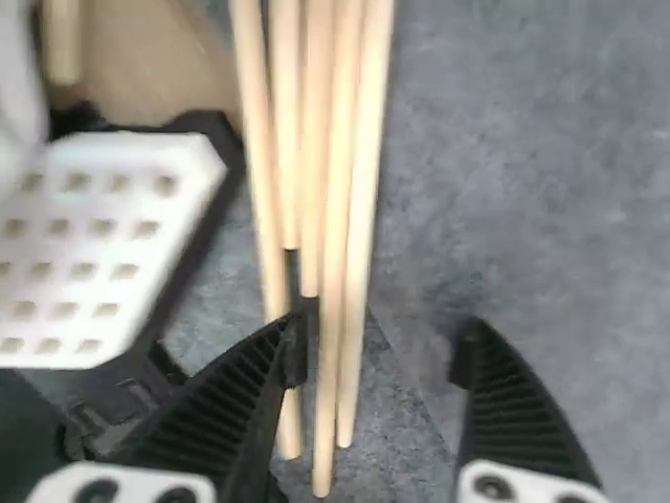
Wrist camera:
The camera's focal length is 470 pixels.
> Estimate depth: the spot at (262,432).
[A] 0.448 m
[B] 0.204 m
[C] 0.093 m
[C]
> Estimate depth: the spot at (620,203).
[A] 0.118 m
[B] 0.214 m
[C] 0.387 m
[D] 0.701 m
[A]
> Estimate depth: the spot at (304,154).
[A] 0.506 m
[B] 0.114 m
[C] 0.188 m
[D] 0.308 m
[B]
> Estimate depth: the spot at (185,151).
[A] 0.105 m
[B] 0.490 m
[C] 0.227 m
[D] 1.057 m
[A]
> Estimate depth: the spot at (485,138).
[A] 0.025 m
[B] 0.053 m
[C] 0.112 m
[C]
> Estimate depth: the spot at (317,482).
[A] 0.103 m
[B] 0.157 m
[B]
> The spot at (620,203) from the spot at (304,154), distance?
[A] 0.079 m
[B] 0.049 m
[C] 0.031 m
[A]
> Please report the distance between the lens and the spot at (327,94).
[A] 0.169 m
[B] 0.108 m
[C] 0.262 m
[B]
